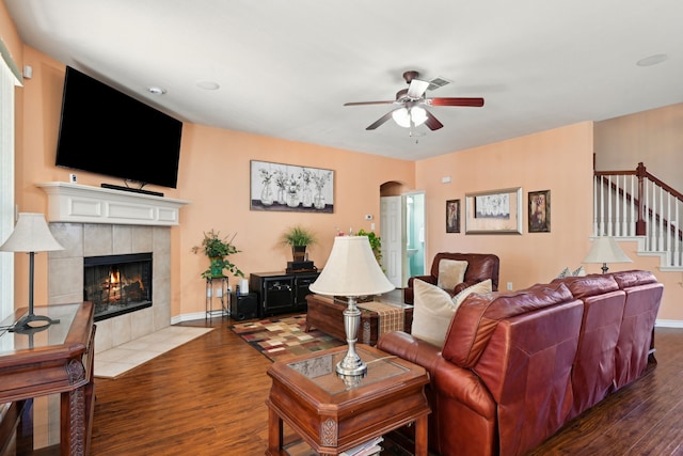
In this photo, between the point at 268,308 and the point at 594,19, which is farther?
the point at 268,308

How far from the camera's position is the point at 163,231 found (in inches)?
179

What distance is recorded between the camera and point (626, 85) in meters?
3.70

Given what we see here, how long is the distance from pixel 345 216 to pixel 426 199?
72.6 inches

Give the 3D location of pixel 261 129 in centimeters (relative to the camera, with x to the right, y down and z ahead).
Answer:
(-118, -146, 521)

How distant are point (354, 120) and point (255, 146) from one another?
170cm

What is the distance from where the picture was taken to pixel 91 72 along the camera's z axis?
3.43 m

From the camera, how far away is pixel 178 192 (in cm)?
480

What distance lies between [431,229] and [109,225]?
213 inches

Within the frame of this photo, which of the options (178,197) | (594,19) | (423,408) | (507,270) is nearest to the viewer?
(423,408)

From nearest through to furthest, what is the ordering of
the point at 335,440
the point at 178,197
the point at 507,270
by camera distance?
the point at 335,440
the point at 178,197
the point at 507,270

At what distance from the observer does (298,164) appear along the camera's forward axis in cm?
591

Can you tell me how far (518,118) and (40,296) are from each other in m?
5.68

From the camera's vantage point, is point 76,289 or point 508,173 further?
point 508,173

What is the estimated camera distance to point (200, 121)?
4.82m

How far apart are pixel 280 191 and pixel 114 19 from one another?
337 cm

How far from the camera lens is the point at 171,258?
4707 millimetres

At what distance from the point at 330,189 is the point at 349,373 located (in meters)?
4.85

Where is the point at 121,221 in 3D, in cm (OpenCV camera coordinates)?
(-236, -7, 376)

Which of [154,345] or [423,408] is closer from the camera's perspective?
[423,408]

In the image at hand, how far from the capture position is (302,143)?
595 centimetres

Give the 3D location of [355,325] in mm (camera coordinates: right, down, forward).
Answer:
(71, 476, 1723)

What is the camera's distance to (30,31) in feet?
9.13
